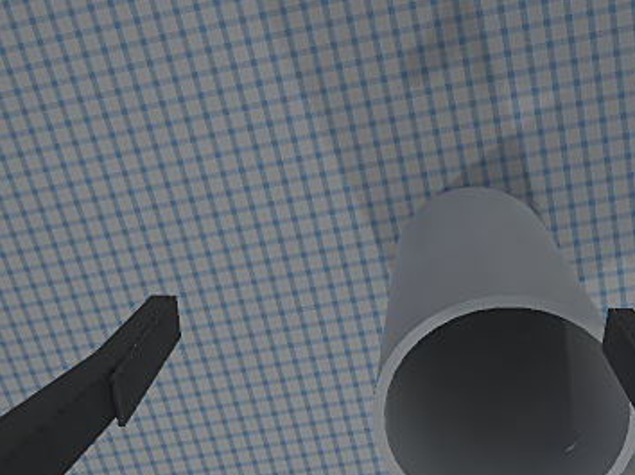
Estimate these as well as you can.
Prompt: how much sideways and how much vertical for the gripper to target the mug
(1) right 3.8 centimetres and down 6.6 centimetres
(2) right 3.8 centimetres and up 6.6 centimetres
(3) left 3.8 centimetres and down 6.6 centimetres
(4) left 3.8 centimetres and up 6.6 centimetres
Response: 1

Prompt: Current distance from fingertips to point (17, 266)?
(1) 21.1 centimetres
(2) 34.9 centimetres
(3) 7.7 centimetres
(4) 12.8 centimetres
Response: 1

Prompt: how far forward along the gripper's axis is the mug relative to the finger tips
(1) 7.1 centimetres
(2) 10.6 centimetres
Response: 1

